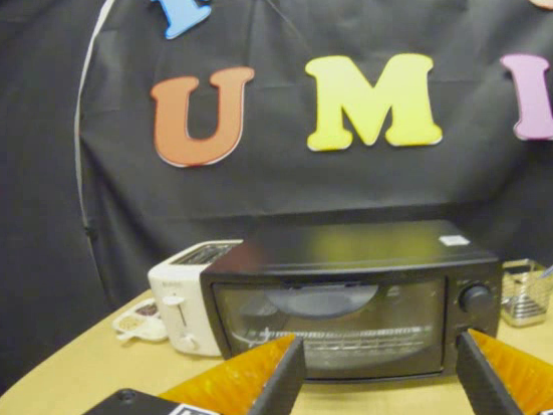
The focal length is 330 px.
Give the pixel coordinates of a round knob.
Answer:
[477,297]

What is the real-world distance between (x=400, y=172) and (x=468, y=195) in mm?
193

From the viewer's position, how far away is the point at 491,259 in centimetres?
28.0

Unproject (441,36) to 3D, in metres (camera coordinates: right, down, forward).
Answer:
(0.445, -0.613, 0.783)

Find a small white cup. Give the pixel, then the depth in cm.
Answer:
[141,323], 58.6 cm

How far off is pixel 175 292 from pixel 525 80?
1.05 m

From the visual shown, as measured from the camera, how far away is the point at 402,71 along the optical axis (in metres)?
0.81

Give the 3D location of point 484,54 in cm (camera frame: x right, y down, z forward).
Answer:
(56.8, -54.6, 73.7)

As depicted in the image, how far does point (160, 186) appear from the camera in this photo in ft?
3.05

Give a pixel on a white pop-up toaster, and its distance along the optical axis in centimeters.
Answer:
(183,296), 46.3 centimeters

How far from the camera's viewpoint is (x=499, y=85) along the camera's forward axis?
71.6 cm

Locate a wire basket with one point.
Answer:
(527, 292)

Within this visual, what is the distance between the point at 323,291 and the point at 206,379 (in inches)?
9.22

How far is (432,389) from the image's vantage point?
33.2 centimetres

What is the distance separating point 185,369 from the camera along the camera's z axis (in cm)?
45.4

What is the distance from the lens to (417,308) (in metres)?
0.31

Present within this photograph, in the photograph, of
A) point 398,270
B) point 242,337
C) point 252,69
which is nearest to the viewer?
point 398,270

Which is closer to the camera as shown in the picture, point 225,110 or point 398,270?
point 398,270

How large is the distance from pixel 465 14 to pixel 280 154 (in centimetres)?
78.8

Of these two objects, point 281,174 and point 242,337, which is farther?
point 281,174

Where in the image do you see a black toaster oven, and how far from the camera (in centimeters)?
(348, 298), 31.9 centimeters

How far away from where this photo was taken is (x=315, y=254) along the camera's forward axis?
15.48 inches
